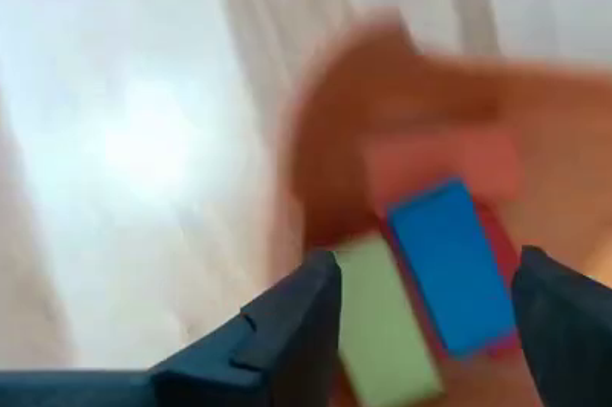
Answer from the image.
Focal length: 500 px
Distance of the pale green block from the lens?
17.0 cm.

What is the up/down distance the TCP must travel in the tool frame to align with the pale green block?
Down 5.7 cm.

